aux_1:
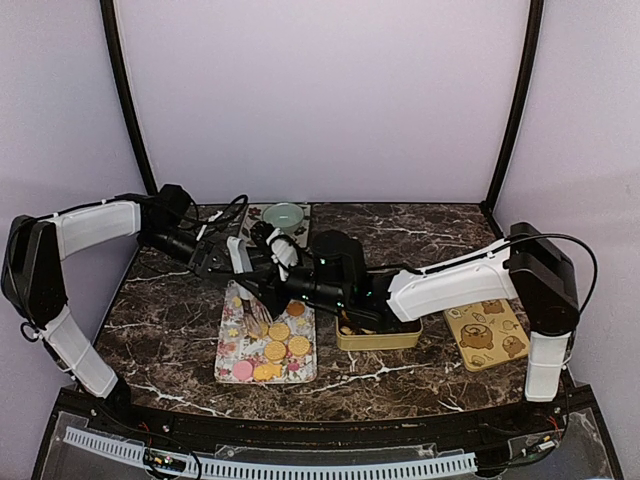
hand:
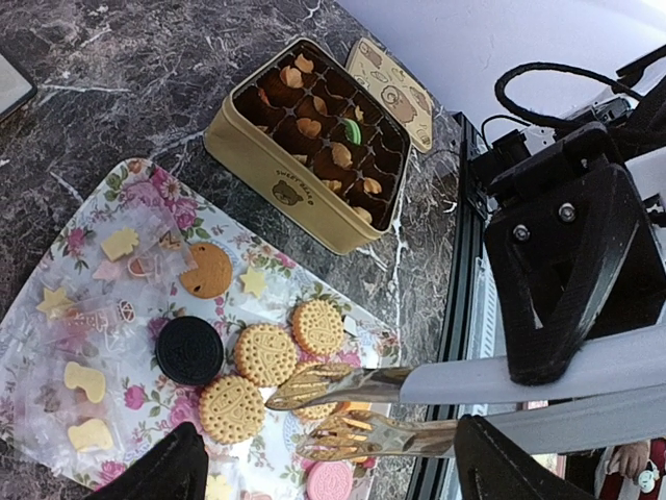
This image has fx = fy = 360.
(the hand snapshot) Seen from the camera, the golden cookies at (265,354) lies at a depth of 248 mm.
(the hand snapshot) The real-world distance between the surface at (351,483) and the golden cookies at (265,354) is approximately 137 mm.
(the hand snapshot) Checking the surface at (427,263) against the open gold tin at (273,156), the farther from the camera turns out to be the surface at (427,263).
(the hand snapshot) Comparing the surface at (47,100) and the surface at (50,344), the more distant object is the surface at (47,100).
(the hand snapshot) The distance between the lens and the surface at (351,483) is 256 mm.
